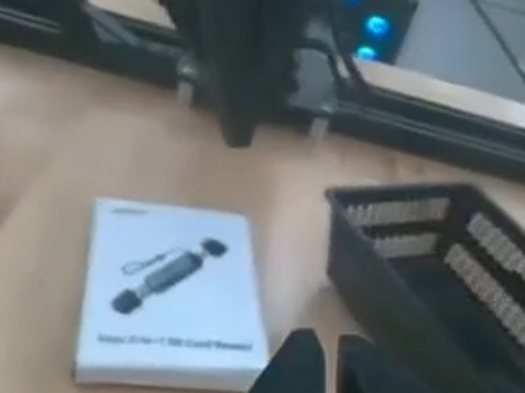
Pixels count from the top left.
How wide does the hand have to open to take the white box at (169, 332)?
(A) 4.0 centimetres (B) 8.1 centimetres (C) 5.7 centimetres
(B)
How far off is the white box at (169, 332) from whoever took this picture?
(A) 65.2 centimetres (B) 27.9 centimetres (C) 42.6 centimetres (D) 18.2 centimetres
(B)
